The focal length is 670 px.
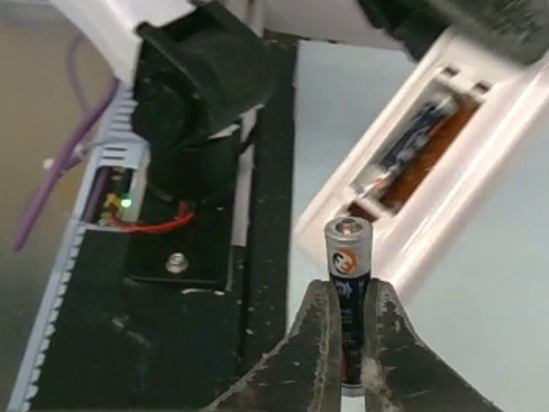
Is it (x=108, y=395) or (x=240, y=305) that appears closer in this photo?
(x=108, y=395)

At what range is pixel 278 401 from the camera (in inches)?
3.23

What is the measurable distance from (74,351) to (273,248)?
0.517 feet

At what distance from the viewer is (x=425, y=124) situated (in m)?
0.21

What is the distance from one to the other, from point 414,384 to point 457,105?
0.14 metres

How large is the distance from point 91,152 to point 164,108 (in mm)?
160

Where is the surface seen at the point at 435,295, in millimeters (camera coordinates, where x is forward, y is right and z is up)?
(485, 120, -66)

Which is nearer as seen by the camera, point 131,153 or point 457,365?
point 457,365

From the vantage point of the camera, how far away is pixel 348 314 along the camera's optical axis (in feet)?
0.39

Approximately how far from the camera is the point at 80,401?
0.41 m

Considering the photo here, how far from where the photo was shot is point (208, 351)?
44.1 cm

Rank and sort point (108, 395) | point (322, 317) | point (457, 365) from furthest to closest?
point (457, 365) > point (108, 395) > point (322, 317)

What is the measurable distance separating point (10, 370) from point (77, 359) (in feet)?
0.13

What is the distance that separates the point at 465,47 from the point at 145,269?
0.32 metres

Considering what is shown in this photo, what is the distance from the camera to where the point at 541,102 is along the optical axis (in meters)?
0.20

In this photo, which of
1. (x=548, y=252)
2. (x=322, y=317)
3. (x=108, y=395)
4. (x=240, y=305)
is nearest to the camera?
(x=322, y=317)

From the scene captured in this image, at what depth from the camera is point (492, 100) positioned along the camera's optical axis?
0.660 feet

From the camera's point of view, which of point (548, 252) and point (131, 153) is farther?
point (131, 153)

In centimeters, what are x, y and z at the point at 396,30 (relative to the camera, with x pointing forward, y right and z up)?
(26.1, 4.9, 6.9)

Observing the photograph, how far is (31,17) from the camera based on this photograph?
0.70 meters

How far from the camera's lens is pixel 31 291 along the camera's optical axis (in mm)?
469

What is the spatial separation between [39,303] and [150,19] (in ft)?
0.65

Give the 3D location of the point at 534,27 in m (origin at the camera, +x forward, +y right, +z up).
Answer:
(0.192, 0.077, 0.053)
